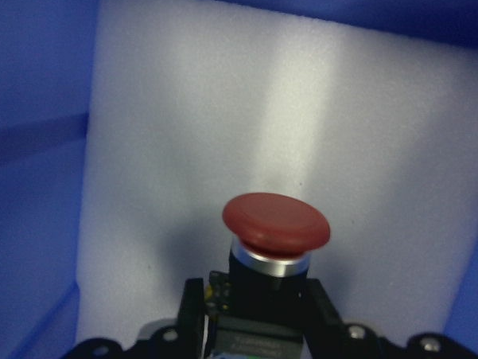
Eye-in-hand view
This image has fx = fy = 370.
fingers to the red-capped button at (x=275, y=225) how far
Looks like 47 mm.
